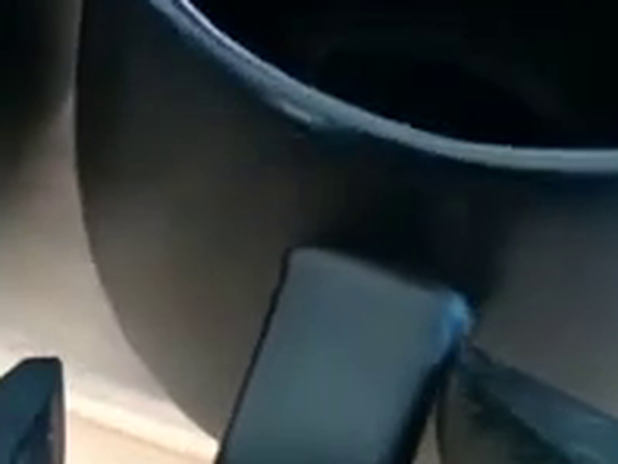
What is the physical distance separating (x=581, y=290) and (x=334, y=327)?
0.091 ft

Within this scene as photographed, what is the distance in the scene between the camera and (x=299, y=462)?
10.3cm

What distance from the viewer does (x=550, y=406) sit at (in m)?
0.09

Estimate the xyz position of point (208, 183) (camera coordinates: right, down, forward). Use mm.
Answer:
(-12, -6, 115)

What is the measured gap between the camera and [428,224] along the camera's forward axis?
0.11 metres

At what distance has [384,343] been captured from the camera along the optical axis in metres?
0.10

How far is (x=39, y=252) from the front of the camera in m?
0.21

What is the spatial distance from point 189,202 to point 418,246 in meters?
0.03

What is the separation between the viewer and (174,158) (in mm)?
117

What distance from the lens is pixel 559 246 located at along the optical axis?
109mm

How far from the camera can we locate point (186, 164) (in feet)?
0.38

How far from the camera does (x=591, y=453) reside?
3.28 inches

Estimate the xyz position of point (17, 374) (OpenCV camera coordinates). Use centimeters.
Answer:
(-2.8, 1.4, 9.5)

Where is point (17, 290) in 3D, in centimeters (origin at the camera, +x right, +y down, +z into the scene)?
(-6.2, 1.2, 21.0)
